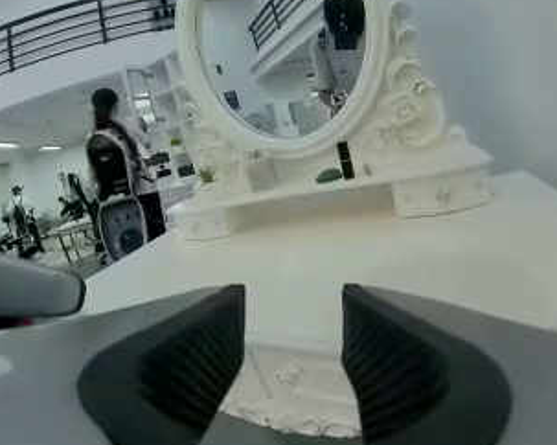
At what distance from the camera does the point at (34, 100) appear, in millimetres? Somewhere near 2950 millimetres.
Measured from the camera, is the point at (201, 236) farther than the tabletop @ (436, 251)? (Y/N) Y
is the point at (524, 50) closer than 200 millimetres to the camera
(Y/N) N
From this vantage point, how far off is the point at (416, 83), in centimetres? About 47.1 centimetres.
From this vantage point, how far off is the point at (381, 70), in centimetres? 48.0 centimetres or so.
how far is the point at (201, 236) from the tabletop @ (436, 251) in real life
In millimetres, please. It's about 534 millimetres.
